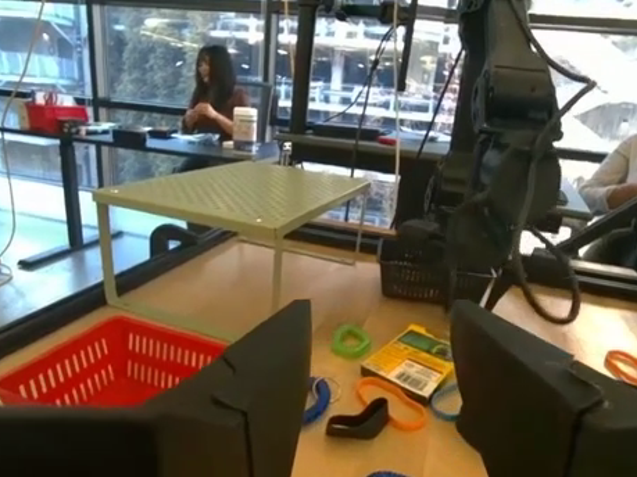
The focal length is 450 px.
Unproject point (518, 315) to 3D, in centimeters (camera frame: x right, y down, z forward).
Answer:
(26.5, 10.2, 58.0)

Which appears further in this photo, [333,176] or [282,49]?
[282,49]

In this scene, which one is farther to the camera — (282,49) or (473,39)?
(282,49)

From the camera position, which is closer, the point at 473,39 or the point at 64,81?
the point at 473,39

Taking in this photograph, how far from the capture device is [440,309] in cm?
58.2

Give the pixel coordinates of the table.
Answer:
(580,351)

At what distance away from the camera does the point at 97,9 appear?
134.32 inches

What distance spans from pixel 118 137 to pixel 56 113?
0.441m

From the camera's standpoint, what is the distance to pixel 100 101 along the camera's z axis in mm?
3593

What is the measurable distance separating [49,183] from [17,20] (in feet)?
4.149

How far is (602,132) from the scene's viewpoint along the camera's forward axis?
279.0 cm

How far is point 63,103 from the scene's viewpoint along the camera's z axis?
245.2 cm

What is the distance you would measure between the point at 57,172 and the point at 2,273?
1477 millimetres

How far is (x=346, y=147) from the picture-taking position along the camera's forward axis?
1.109 m

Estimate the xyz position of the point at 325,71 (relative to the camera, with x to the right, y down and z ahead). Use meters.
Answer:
(0.051, -1.123, 3.028)

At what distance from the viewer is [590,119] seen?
279.0 centimetres

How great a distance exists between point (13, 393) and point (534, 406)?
0.326 meters

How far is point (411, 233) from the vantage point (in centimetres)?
52.4
